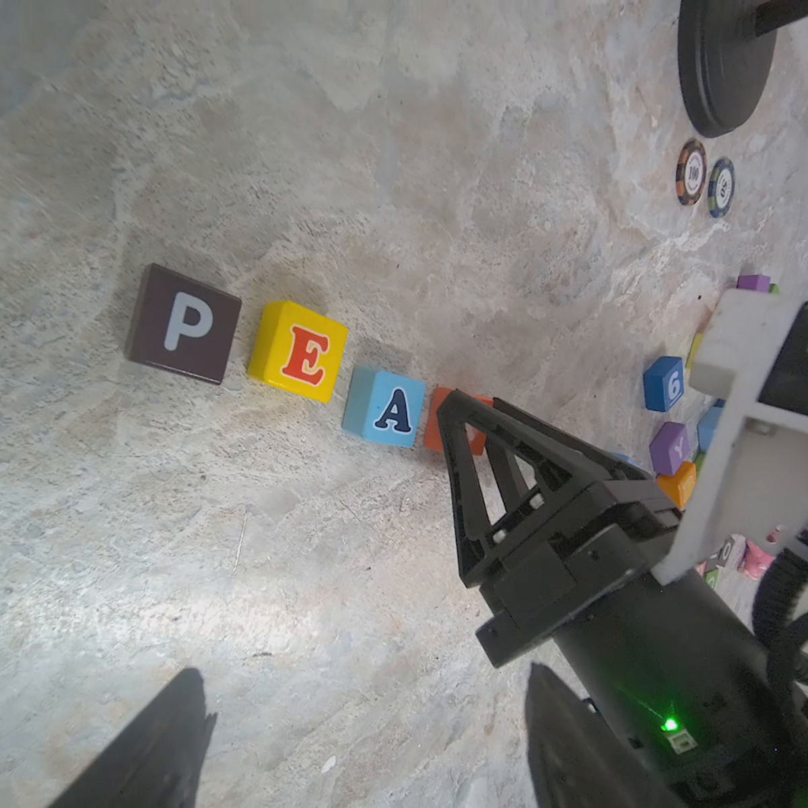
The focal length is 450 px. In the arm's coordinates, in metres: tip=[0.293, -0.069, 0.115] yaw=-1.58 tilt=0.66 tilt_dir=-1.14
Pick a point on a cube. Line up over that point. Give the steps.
Cube: at (385, 396)
Spot straight below the gripper: (220, 517)
Gap right in the picture ≈ 0.067 m
Gap up in the picture ≈ 0.041 m
Picture right, in the arm's axes = (cos(yaw), sin(yaw)) = (cos(-1.58), sin(-1.58)) = (-0.009, -1.000)
Picture up, in the arm's axes = (-sin(yaw), cos(yaw)) = (1.000, -0.009)
Move = gap right × picture right + gap up × picture up = 0.067 × (-0.009, -1.000) + 0.041 × (1.000, -0.009) = (0.040, -0.067) m
Goal = tip + move = (0.293, -0.069) + (0.040, -0.067) = (0.333, -0.136) m
Length of the move = √(0.040² + (-0.067)²) = 0.078 m
Lined up already (within 0.02 m)? 0.078 ≥ 0.02, so no
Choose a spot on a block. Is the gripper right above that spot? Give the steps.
Block: at (300, 346)
Spot straight below the gripper: (220, 517)
Gap right in the picture ≈ 0.027 m
Gap up in the picture ≈ 0.061 m
Picture right, in the arm's axes = (cos(yaw), sin(yaw)) = (cos(-1.58), sin(-1.58)) = (-0.009, -1.000)
Picture up, in the arm's axes = (-sin(yaw), cos(yaw)) = (1.000, -0.009)
Move = gap right × picture right + gap up × picture up = 0.027 × (-0.009, -1.000) + 0.061 × (1.000, -0.009) = (0.061, -0.028) m
Goal = tip + move = (0.293, -0.069) + (0.061, -0.028) = (0.354, -0.097) m
Length of the move = √(0.061² + (-0.028)²) = 0.067 m
Lined up (within 0.02 m)? 0.067 ≥ 0.02, so no
